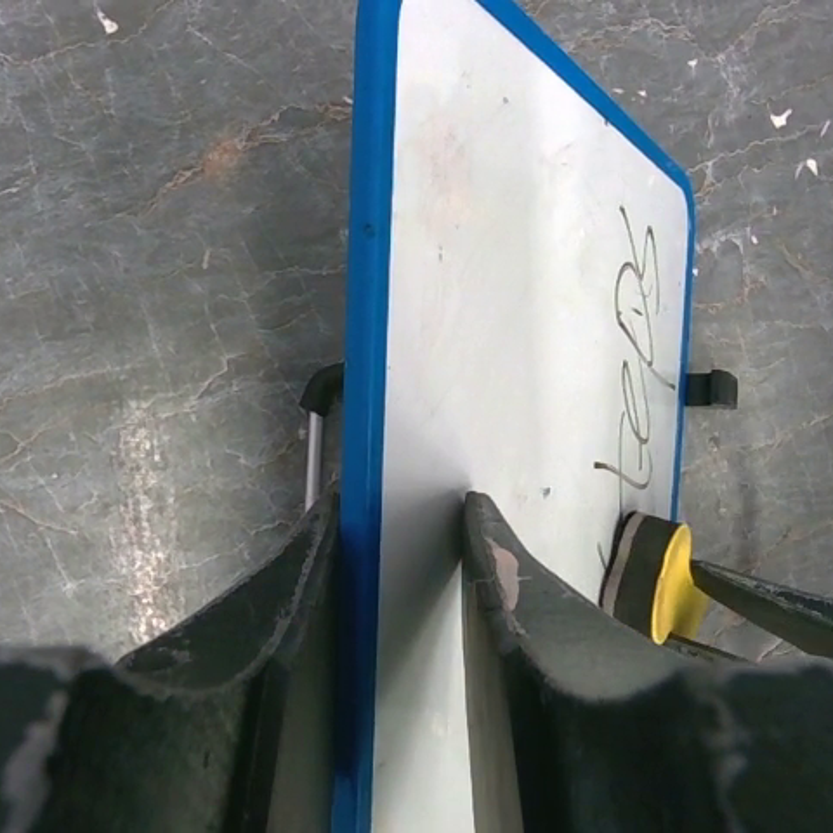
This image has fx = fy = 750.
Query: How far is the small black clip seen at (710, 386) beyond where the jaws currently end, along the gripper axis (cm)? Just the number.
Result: 11.7
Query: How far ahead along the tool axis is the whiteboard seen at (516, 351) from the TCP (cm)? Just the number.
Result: 3.4
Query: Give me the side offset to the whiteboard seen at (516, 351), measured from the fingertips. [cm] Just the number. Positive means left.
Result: -2.5
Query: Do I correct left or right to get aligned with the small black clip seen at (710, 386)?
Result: right
